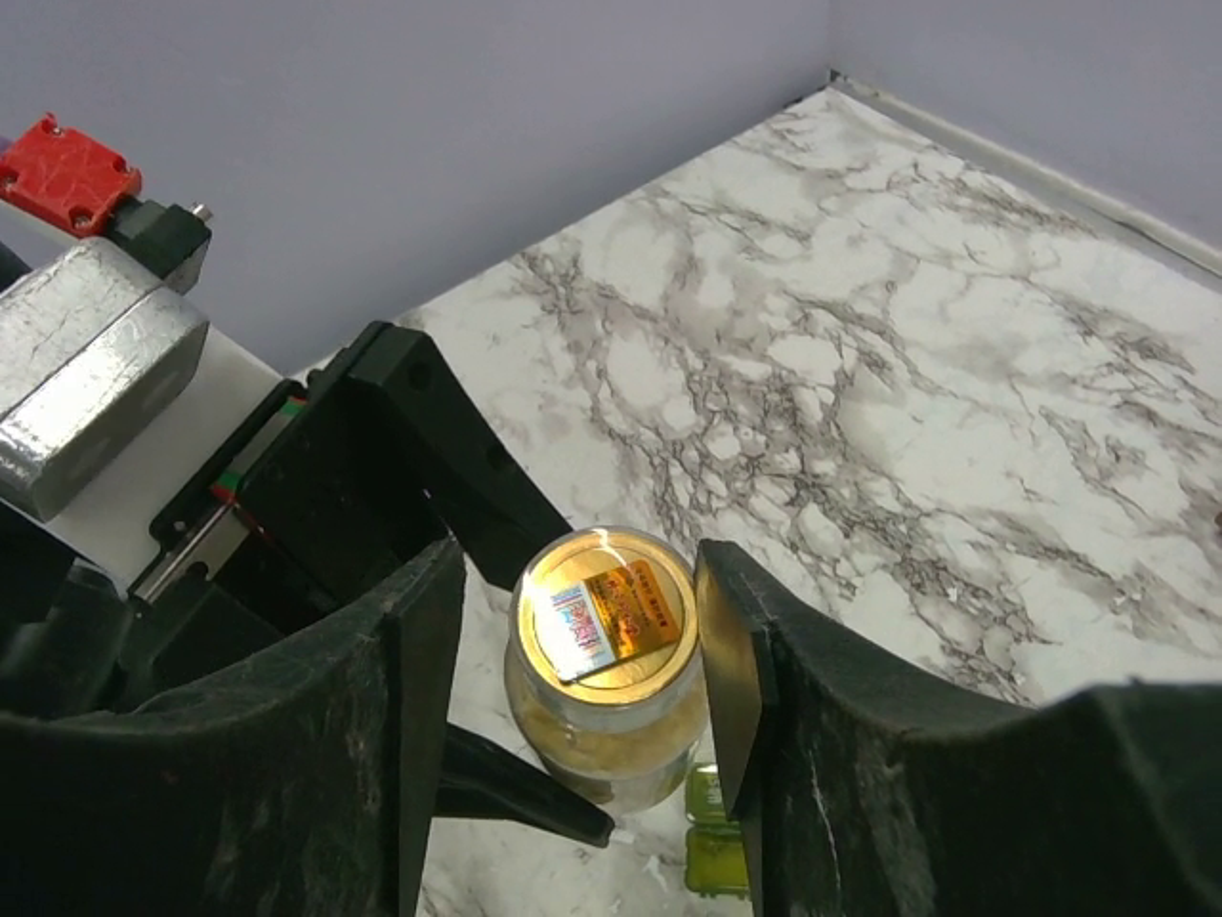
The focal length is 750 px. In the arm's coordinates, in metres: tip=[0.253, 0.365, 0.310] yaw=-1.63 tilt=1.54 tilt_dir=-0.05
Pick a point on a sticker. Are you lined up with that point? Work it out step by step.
Sticker: at (608, 619)
Where the gripper would land if lowered straight down: (585, 566)
Error right in the image ≈ 0.005 m
Error up in the image ≈ -0.011 m
Image right, in the arm's axes = (cos(yaw), sin(yaw)) = (cos(-1.63), sin(-1.63)) = (-0.059, -0.998)
Image up, in the arm's axes = (-sin(yaw), cos(yaw)) = (0.998, -0.059)
Move = error right × image right + error up × image up = 0.005 × (-0.059, -0.998) + (-0.011) × (0.998, -0.059) = (-0.011, -0.004) m
Goal = tip + move = (0.253, 0.365) + (-0.011, -0.004) = (0.242, 0.361) m
Length of the move = √((-0.011)² + (-0.004)²) = 0.012 m
Lined up (within 0.02 m)? 0.012 < 0.02, so yes
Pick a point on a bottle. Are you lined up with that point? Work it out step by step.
Bottle: at (604, 679)
Where the gripper would land if lowered straight down: (585, 566)
Error right in the image ≈ 0.003 m
Error up in the image ≈ -0.022 m
Image right, in the arm's axes = (cos(yaw), sin(yaw)) = (cos(-1.63), sin(-1.63)) = (-0.059, -0.998)
Image up, in the arm's axes = (-sin(yaw), cos(yaw)) = (0.998, -0.059)
Move = error right × image right + error up × image up = 0.003 × (-0.059, -0.998) + (-0.022) × (0.998, -0.059) = (-0.022, -0.002) m
Goal = tip + move = (0.253, 0.365) + (-0.022, -0.002) = (0.231, 0.363) m
Length of the move = √((-0.022)² + (-0.002)²) = 0.022 m
Lined up (within 0.02 m)? 0.022 ≥ 0.02, so no
